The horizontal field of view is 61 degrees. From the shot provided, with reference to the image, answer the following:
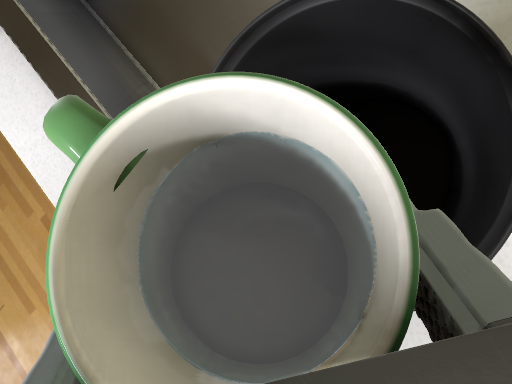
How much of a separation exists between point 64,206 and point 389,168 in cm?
7.1

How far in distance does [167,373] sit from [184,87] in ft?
0.236

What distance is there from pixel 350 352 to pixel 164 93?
0.074 metres

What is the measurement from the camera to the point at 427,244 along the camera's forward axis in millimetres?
103

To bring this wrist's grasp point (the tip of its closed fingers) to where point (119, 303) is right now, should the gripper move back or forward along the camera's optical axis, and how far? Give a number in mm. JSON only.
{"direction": "back", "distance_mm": 35}

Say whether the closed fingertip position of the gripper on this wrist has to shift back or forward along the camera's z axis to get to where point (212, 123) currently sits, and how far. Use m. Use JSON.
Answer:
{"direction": "back", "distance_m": 0.034}

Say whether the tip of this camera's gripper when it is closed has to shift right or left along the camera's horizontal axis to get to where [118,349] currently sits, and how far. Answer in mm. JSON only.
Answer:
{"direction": "left", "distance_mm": 31}

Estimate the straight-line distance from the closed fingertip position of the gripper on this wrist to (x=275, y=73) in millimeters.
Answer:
147

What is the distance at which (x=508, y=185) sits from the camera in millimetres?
190

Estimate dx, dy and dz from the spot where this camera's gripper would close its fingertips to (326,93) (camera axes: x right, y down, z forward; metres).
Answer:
(0.057, -0.094, 0.193)

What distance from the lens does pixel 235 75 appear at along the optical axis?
0.321ft

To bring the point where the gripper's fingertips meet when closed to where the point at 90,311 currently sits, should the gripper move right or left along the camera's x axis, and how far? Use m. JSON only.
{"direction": "left", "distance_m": 0.037}

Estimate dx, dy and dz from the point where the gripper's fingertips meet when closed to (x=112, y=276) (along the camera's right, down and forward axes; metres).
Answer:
(-0.037, 0.007, -0.034)

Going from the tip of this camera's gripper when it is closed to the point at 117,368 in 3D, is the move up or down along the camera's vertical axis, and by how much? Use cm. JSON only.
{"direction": "down", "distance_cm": 2.3}

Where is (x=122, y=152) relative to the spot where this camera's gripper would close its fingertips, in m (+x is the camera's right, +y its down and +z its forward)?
(-0.031, -0.026, -0.045)

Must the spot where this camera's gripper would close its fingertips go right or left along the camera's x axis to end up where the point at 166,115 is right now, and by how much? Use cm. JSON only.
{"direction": "left", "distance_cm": 2.0}

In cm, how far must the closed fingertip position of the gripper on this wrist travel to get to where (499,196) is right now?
12.3

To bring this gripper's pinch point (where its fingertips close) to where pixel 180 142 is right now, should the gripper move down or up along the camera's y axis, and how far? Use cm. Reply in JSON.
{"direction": "up", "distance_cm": 3.0}

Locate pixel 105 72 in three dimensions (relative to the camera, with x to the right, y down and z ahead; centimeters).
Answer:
(-19.8, -15.7, 57.3)

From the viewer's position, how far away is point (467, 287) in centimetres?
8.6
